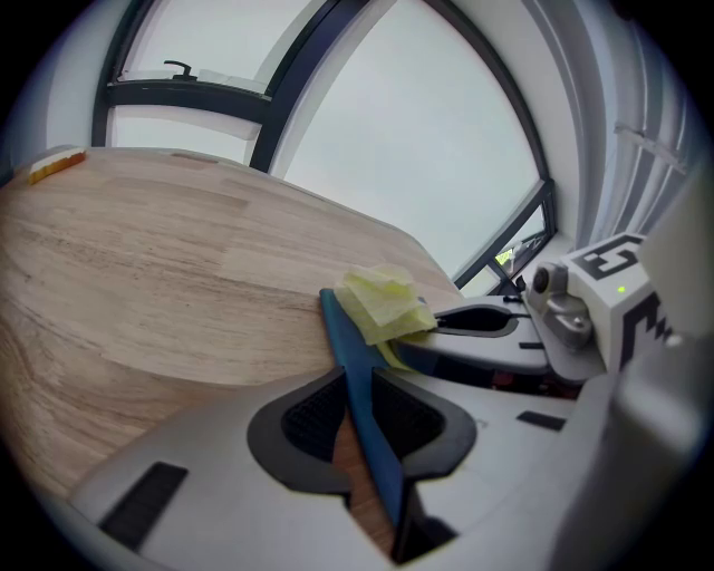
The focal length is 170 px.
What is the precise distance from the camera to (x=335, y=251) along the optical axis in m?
0.224

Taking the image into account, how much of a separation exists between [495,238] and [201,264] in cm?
165.8

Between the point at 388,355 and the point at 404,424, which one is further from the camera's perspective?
the point at 388,355

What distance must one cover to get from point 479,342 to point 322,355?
0.103m

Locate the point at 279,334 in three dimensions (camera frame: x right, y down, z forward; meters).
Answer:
(-0.053, 0.034, 0.109)

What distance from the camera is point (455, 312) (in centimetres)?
12.3

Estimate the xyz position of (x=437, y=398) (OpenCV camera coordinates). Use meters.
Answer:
(0.039, 0.053, 0.066)

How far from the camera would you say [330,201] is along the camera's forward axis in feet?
1.278

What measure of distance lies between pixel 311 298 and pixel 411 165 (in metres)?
0.874

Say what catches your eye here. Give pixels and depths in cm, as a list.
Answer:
- blue cover (359, 385): 11.5 cm
- cloth (385, 305): 11.4 cm

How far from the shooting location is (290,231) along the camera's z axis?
20.4 centimetres

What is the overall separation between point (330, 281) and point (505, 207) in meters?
1.517

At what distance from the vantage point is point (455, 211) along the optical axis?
3.049ft

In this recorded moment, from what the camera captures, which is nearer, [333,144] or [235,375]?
[235,375]

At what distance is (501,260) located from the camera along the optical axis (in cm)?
143.3

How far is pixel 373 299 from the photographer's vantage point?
0.120m

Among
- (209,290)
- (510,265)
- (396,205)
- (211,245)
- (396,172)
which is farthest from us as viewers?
(510,265)

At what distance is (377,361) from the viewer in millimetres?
123
